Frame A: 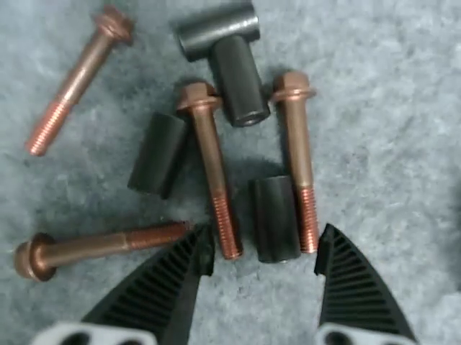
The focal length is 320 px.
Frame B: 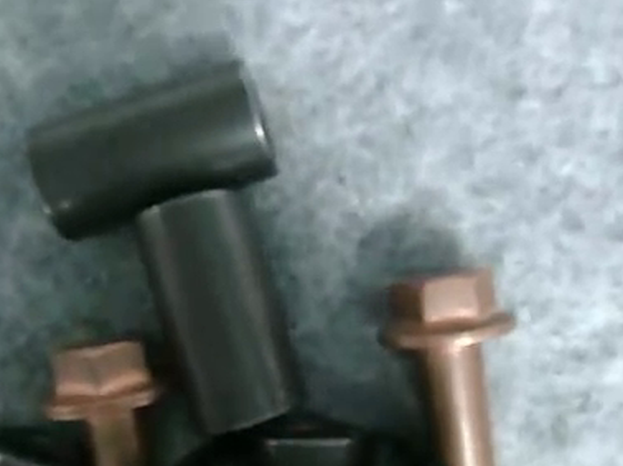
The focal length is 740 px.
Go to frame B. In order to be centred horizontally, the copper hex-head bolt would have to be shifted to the left.
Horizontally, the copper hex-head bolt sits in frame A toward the left.
